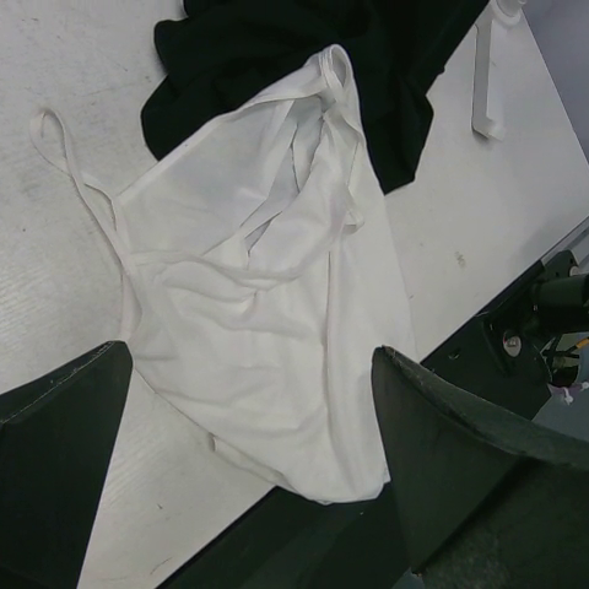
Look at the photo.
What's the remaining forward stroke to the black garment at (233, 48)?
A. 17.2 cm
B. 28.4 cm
B
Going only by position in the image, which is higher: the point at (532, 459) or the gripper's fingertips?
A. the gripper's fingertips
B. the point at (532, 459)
A
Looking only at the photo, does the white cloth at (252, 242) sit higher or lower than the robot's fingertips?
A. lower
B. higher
B
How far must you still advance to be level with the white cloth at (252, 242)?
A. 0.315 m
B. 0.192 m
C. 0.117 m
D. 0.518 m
B
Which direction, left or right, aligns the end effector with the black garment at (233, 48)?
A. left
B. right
A
